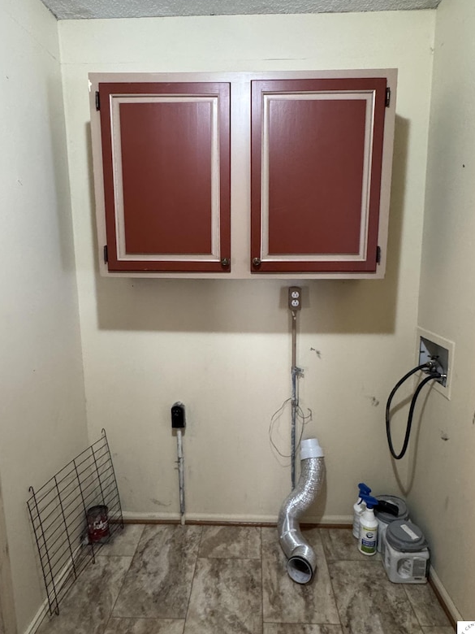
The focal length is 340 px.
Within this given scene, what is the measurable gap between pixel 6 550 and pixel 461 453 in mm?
1619

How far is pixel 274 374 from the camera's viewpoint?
163cm

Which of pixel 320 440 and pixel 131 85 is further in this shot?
pixel 320 440

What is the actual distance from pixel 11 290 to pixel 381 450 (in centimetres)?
174

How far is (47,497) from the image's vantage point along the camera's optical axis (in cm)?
138

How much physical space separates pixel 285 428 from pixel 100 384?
95 cm

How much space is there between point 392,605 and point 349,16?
7.78ft

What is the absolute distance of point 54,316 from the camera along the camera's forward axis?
4.74 feet

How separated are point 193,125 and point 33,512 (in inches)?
61.3

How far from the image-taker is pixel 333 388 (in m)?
1.63

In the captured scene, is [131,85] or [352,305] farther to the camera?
[352,305]

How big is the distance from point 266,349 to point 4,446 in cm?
107

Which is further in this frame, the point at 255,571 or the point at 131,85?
the point at 255,571

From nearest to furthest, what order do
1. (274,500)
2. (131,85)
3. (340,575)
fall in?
(131,85) < (340,575) < (274,500)

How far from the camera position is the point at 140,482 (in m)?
1.75

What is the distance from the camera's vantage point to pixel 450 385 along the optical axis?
1.29 metres

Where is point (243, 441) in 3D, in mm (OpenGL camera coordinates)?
(34, -626, -1691)

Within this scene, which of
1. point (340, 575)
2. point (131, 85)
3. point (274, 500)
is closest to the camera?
point (131, 85)

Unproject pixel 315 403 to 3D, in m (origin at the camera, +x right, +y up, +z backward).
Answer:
(0.38, -0.42, -1.64)

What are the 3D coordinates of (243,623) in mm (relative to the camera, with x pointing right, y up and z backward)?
(25, -1133, -1245)

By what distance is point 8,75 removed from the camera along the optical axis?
3.86ft

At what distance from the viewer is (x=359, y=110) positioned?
1184 millimetres

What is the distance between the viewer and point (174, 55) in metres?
1.45
